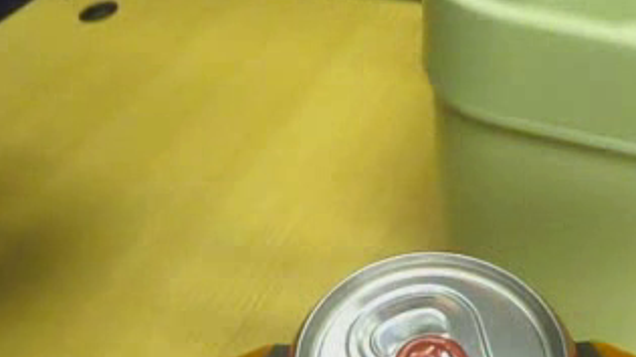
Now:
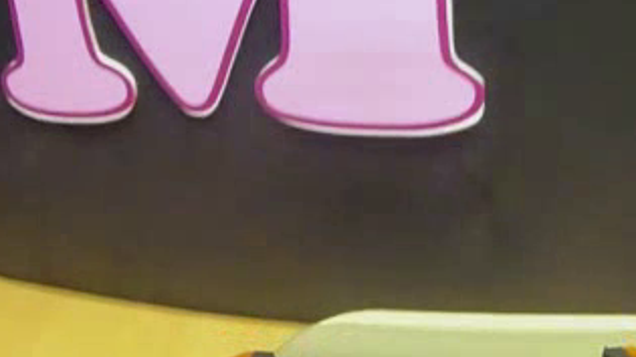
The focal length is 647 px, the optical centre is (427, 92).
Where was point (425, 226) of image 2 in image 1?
out of view
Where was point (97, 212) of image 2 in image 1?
out of view
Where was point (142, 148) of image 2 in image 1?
out of view
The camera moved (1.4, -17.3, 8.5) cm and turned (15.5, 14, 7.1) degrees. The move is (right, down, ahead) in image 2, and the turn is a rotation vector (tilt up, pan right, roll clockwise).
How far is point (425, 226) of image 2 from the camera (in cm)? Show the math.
Match in image 1: out of view, so can't triangulate
Estimated depth: about 48.7 cm
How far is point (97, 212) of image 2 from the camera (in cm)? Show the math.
Match in image 1: out of view, so can't triangulate
Estimated depth: about 50.3 cm
